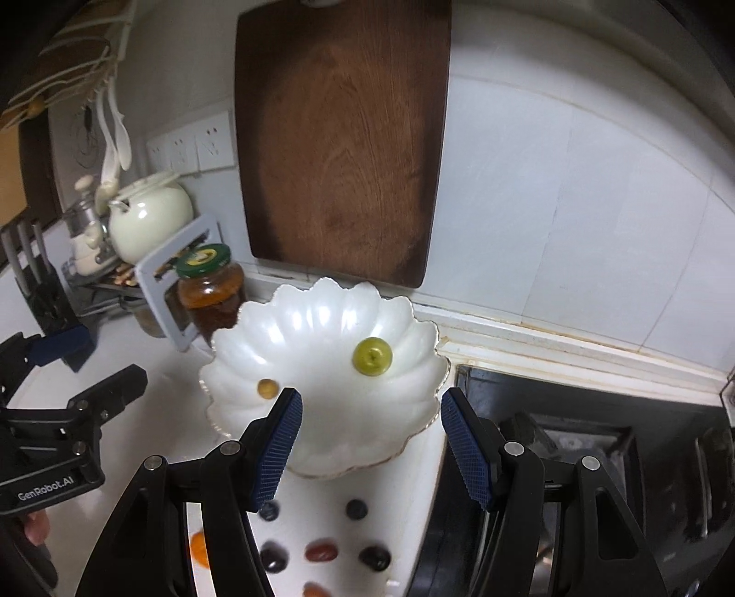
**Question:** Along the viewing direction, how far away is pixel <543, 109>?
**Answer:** ~19.9 cm.

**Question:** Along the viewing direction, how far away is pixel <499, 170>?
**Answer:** ~26.3 cm.

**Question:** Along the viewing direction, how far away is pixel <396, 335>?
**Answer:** ~38.3 cm.

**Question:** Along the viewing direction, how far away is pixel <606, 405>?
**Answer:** ~29.9 cm.

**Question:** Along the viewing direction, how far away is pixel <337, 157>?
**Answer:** ~28.2 cm.

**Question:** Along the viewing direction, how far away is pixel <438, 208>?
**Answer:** ~31.6 cm.

